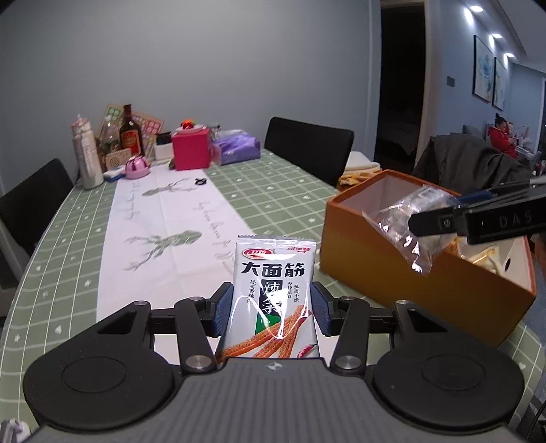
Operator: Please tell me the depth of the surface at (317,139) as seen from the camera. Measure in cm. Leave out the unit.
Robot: 83.8
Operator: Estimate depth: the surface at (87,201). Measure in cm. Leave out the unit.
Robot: 61.7
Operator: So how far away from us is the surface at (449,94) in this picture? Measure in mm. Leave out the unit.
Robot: 1775
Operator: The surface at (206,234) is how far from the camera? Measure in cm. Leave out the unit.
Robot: 47.0
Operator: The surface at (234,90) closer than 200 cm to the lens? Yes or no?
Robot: yes
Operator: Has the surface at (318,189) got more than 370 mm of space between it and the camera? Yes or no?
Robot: yes
